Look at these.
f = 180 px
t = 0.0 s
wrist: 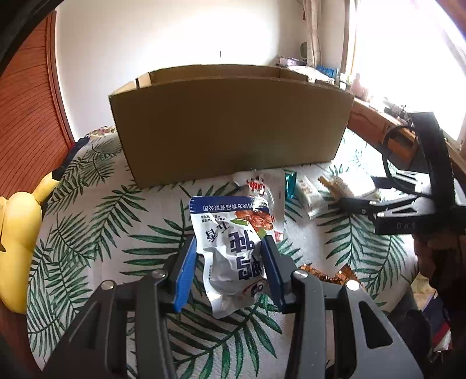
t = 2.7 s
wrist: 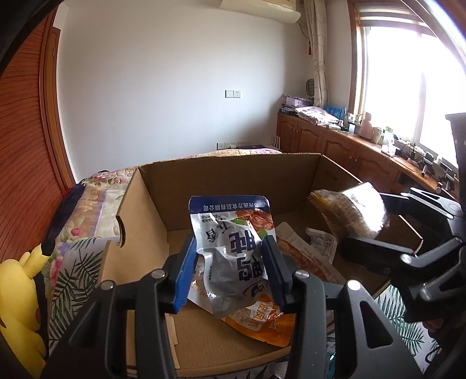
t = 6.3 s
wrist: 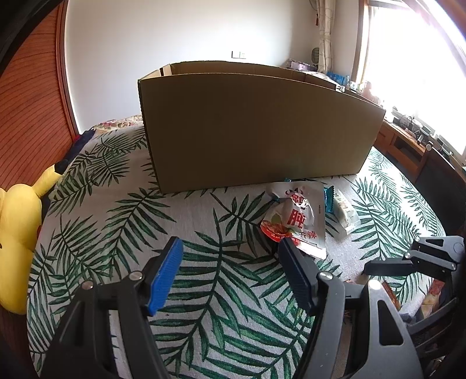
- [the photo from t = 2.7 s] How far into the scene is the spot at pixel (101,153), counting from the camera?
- 152.8 cm
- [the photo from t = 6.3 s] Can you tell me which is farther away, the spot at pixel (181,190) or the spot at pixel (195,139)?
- the spot at pixel (181,190)
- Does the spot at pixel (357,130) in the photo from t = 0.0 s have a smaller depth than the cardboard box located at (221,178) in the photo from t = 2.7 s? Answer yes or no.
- no
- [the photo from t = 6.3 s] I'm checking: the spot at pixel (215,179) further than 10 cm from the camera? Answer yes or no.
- yes
